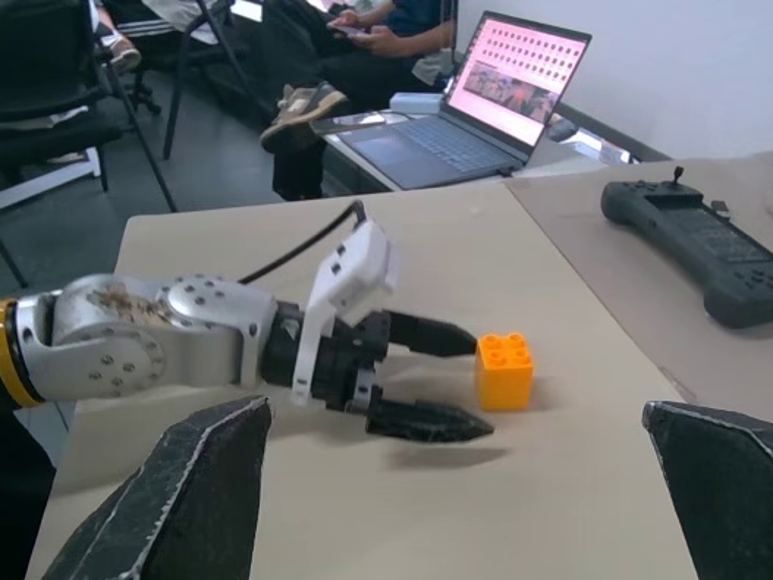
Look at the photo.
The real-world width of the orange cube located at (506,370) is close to 3.4 cm.
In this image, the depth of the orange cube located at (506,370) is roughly 35.0 cm.
